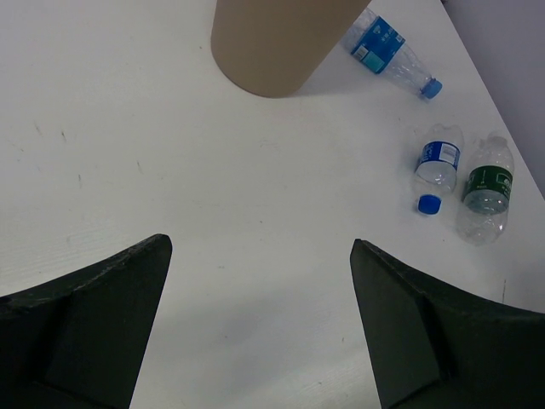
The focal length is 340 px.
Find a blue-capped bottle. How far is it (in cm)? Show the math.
Location: (375, 44)
Edge pixels: (381, 74), (407, 45)
Span in pixels = √((407 - 381)² + (74 - 45)²) = 39 px
Real span ≈ 6.7 cm
Distance from the camera = focal length · real span / span in pixels = 340 · 6.7 / 39 = 58.4 cm
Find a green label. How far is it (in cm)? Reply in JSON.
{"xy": [490, 178], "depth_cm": 53.5}
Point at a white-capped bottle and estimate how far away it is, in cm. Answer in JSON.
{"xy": [481, 221], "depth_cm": 53.5}
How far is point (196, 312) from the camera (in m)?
0.366
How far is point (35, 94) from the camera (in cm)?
37.6
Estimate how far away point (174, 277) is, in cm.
36.9
